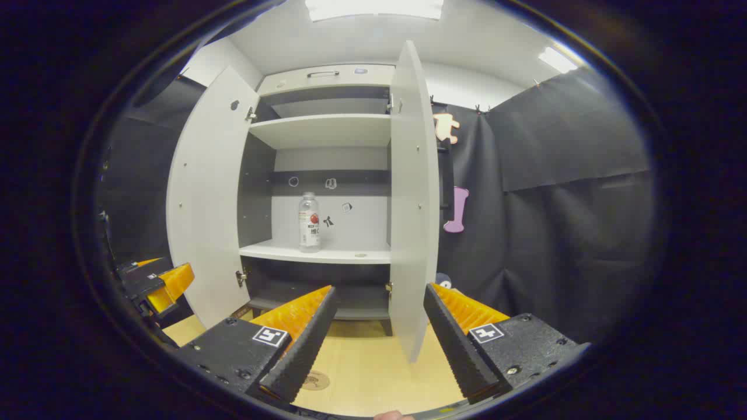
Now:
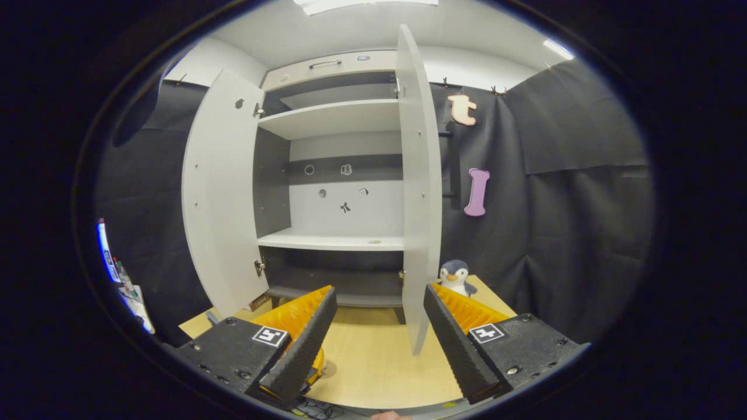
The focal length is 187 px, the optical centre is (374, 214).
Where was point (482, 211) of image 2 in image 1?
[460, 228]
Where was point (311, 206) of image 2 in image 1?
[293, 219]
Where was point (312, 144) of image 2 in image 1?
[298, 156]
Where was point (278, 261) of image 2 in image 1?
[259, 274]
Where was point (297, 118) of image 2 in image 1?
[288, 126]
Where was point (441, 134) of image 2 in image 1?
[438, 149]
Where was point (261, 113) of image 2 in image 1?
[253, 118]
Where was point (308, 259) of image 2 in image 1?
[288, 273]
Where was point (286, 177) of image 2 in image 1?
[270, 188]
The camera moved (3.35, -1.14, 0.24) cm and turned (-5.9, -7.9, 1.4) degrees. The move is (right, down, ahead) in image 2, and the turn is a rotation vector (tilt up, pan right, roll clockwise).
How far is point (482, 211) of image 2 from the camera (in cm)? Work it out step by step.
Same point in image 1: (460, 228)
Lens distortion: too large to triangulate
Depth by eye ≈ 94.3 cm
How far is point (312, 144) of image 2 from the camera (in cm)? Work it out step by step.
Same point in image 1: (298, 156)
Lens distortion: too large to triangulate
Depth by eye ≈ 72.7 cm
